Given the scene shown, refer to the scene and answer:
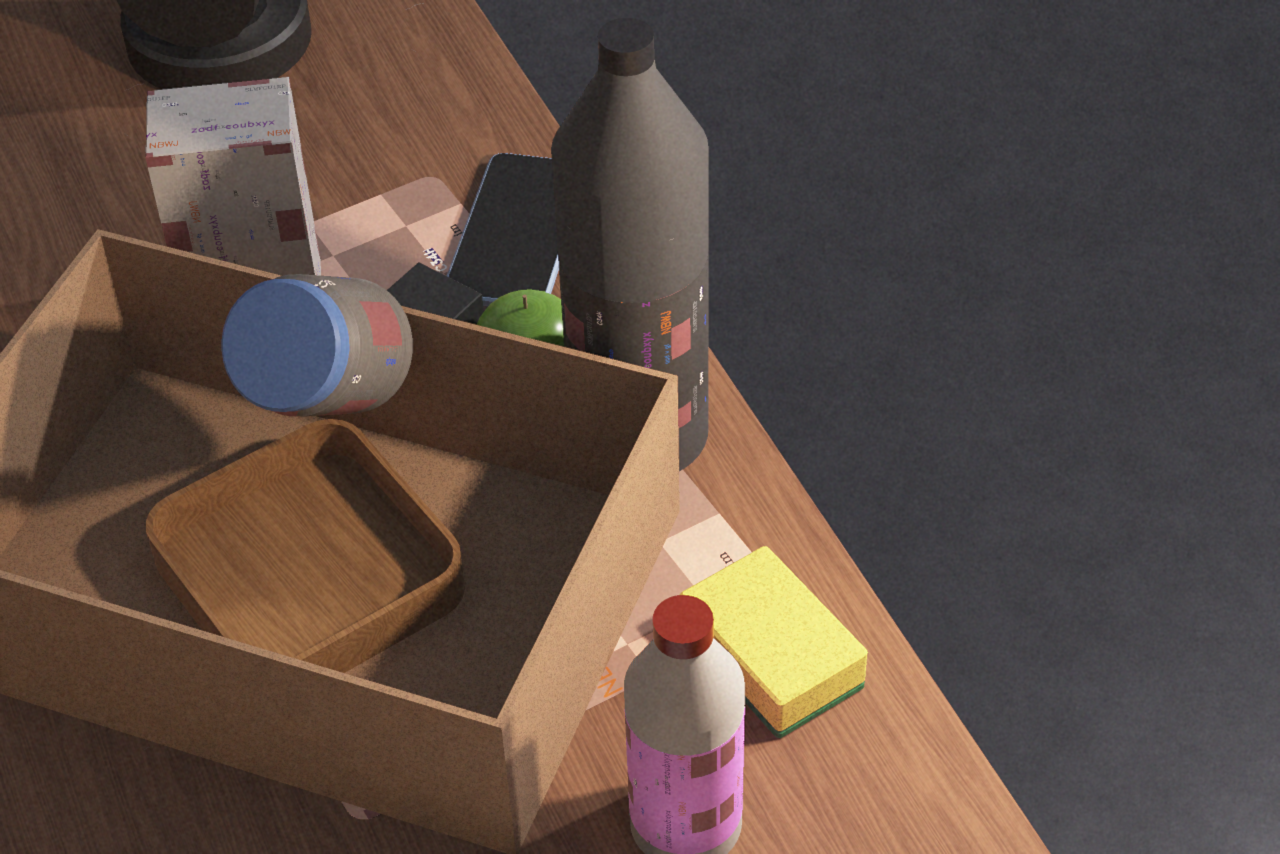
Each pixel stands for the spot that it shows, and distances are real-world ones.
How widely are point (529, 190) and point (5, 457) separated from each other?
16.56 inches

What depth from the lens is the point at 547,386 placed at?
134.5cm

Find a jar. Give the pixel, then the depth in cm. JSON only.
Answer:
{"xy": [317, 345], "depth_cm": 125.3}

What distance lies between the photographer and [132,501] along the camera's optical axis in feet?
4.603

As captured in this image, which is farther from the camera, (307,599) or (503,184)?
(503,184)

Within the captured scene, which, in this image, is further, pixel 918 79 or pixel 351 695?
pixel 918 79

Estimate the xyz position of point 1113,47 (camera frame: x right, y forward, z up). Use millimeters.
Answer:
(620, 2970, 497)

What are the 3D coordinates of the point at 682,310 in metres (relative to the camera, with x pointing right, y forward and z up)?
(0.025, 1.313, 0.067)

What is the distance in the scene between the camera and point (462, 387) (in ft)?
4.508

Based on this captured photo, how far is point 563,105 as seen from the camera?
2.915 meters

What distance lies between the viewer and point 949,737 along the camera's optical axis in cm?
127.5

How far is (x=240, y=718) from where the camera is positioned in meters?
1.229

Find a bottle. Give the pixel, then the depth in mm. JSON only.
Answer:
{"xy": [684, 735], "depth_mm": 1129}

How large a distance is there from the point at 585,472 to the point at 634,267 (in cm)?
16.8

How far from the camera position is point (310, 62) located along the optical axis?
5.575 ft

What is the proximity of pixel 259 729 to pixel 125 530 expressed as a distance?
0.216 meters

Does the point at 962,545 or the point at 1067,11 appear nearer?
the point at 962,545

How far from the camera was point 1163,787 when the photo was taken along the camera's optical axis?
2.195m

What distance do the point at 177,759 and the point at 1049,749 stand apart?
1167 millimetres
